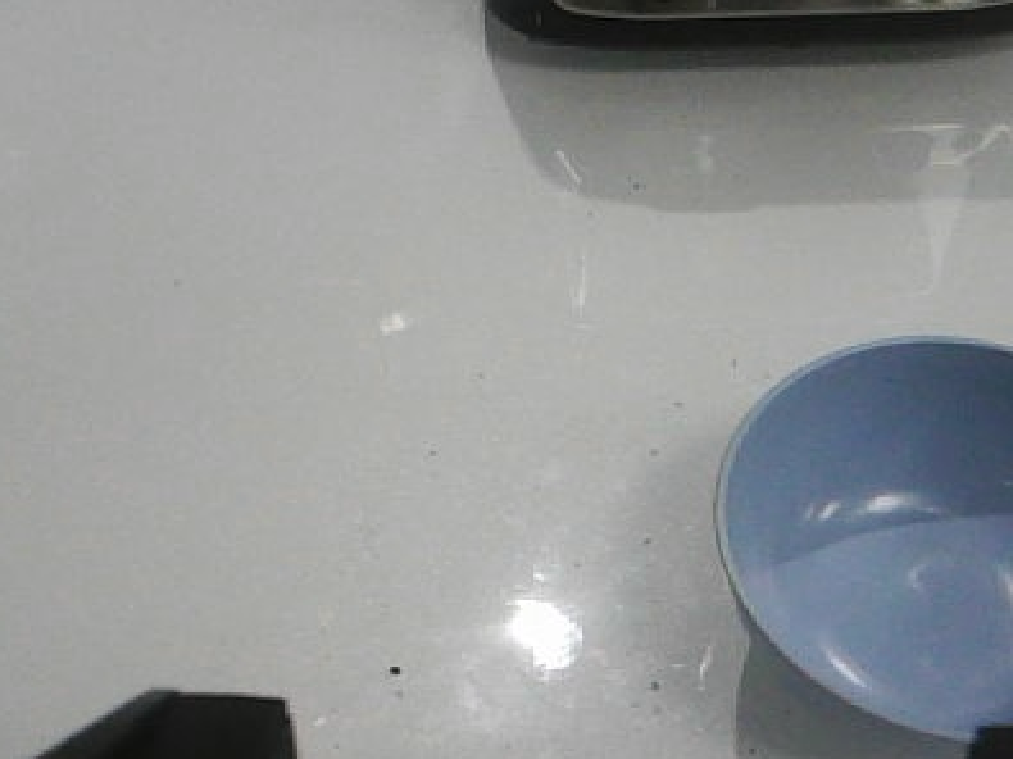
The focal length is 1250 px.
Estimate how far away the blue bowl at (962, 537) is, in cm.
37.3
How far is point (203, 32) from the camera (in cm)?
56.9
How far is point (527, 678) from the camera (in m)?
0.375
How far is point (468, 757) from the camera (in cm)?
36.0
